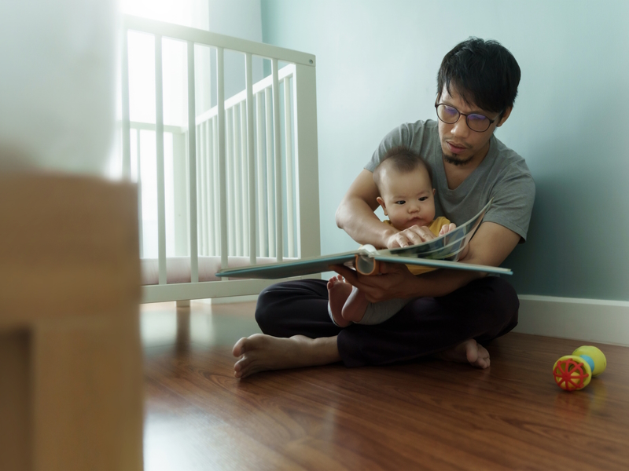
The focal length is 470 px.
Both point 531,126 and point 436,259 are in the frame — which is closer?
point 436,259

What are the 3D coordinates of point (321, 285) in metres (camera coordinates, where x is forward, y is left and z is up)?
(1.18, -0.02, -0.12)

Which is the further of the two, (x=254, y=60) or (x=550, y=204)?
(x=254, y=60)

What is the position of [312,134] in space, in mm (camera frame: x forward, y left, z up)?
(1460, 7, 312)

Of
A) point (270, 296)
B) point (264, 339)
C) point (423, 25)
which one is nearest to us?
point (264, 339)

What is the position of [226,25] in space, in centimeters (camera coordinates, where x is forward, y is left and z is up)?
(262, 49, 117)

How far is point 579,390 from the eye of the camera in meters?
0.75

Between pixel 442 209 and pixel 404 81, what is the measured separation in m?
0.64

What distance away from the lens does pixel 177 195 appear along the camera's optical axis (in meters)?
2.59

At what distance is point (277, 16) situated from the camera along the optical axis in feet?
8.42

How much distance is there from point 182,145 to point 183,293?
1663 millimetres

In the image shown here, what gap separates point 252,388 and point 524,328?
2.72ft

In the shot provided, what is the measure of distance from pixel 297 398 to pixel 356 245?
4.22ft

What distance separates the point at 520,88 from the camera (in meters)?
1.27

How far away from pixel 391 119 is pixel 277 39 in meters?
1.18

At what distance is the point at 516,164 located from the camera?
1.12 meters

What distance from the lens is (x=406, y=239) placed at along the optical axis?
2.80 ft

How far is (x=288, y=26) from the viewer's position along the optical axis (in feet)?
8.09

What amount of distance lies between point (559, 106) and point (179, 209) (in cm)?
192

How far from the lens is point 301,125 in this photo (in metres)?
1.44

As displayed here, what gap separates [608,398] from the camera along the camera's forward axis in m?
0.71

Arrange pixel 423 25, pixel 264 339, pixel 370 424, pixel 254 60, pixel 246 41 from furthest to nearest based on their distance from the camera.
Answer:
pixel 254 60
pixel 423 25
pixel 246 41
pixel 264 339
pixel 370 424

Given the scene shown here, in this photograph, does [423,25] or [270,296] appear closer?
[270,296]
